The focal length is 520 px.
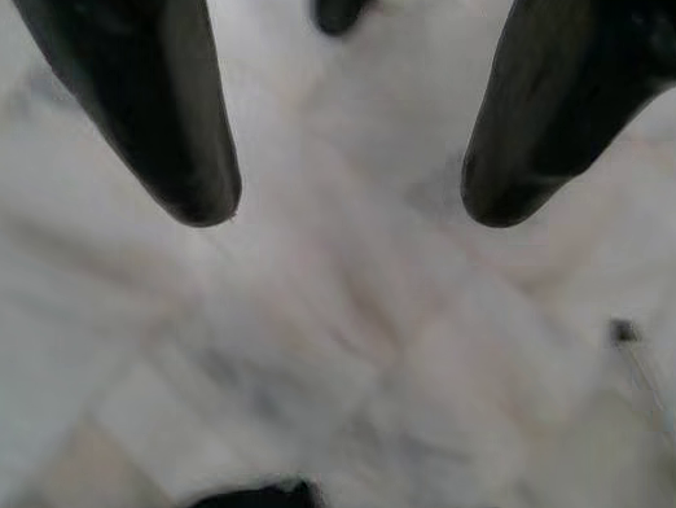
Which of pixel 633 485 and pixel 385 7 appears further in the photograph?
pixel 633 485

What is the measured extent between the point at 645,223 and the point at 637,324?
0.487 feet

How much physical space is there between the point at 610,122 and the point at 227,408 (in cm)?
68.5

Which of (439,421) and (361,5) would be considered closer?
(361,5)

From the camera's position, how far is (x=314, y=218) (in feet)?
2.12

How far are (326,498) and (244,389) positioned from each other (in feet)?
0.70

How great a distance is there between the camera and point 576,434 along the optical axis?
765 millimetres

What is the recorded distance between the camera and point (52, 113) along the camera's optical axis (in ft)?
1.94

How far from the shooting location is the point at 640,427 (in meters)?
0.77

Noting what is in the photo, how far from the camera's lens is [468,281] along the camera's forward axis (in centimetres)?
70.8

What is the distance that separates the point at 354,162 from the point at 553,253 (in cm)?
31.9

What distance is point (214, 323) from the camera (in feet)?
2.19

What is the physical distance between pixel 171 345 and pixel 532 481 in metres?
0.57

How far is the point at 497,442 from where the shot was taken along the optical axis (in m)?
0.76

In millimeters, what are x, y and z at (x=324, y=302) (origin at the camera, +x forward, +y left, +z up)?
(678, 18, -63)

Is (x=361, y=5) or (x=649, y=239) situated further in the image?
(x=649, y=239)

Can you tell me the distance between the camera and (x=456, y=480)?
766mm

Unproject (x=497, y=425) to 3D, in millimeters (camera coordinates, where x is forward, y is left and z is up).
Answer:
(756, -236, -252)

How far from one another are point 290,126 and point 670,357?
64.6 centimetres

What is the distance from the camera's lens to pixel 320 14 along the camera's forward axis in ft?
1.88

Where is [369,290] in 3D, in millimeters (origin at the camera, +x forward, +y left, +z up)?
(684, -42, -48)
